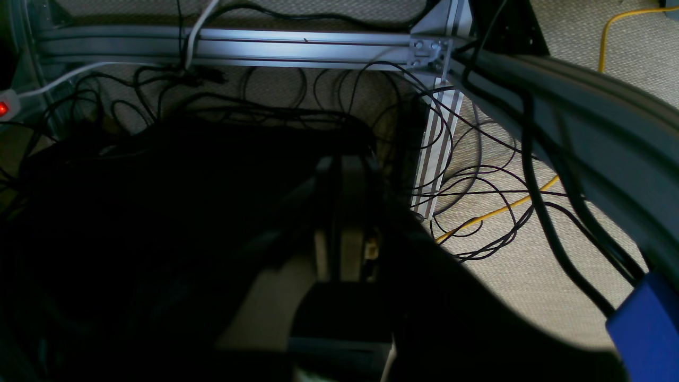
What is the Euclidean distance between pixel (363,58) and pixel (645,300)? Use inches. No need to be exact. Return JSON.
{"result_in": 19}
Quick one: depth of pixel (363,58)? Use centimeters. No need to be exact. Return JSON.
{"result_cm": 51}
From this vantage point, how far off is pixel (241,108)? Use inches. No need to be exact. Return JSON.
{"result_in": 25}
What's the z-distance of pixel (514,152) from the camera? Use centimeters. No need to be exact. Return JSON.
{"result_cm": 68}
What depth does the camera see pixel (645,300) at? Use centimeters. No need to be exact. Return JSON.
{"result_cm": 15}
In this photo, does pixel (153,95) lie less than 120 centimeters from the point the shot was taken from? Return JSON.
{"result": true}
